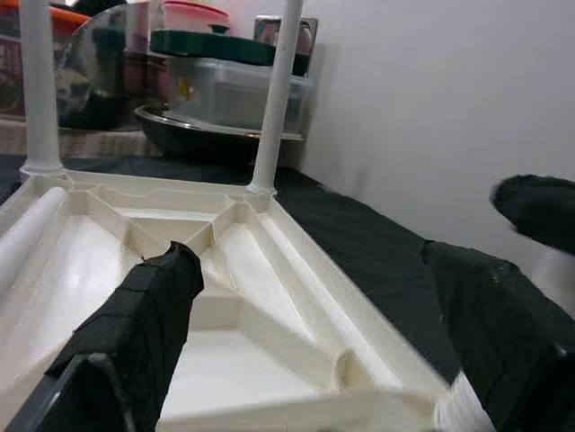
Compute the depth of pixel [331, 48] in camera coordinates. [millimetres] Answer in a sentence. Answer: The camera is 821 mm from pixel [331, 48].
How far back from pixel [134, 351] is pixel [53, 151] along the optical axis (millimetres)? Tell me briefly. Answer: 419 mm more distance.
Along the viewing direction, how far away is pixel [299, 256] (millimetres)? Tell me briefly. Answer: About 438 mm.
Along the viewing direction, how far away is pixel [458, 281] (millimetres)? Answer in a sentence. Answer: It's 86 mm away.
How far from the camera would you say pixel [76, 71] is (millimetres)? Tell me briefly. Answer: Approximately 859 mm.
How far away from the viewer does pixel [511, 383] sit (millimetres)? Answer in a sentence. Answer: The camera is 67 mm from pixel [511, 383].
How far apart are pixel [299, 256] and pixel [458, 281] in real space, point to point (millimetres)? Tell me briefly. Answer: Straight line: 355 mm.
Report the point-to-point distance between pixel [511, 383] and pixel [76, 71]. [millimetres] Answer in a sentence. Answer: My estimate is 1033 mm.
